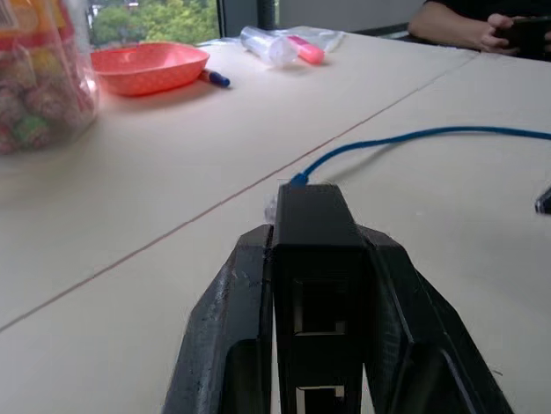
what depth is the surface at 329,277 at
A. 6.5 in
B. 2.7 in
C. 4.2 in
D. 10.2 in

B.

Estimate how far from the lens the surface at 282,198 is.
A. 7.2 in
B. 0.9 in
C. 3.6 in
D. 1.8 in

C.

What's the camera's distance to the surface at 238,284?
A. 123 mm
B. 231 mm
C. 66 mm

C.

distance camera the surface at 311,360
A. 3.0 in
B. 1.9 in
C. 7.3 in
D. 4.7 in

A.

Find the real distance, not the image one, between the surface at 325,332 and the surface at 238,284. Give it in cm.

2.2 cm

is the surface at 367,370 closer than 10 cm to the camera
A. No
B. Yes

B.

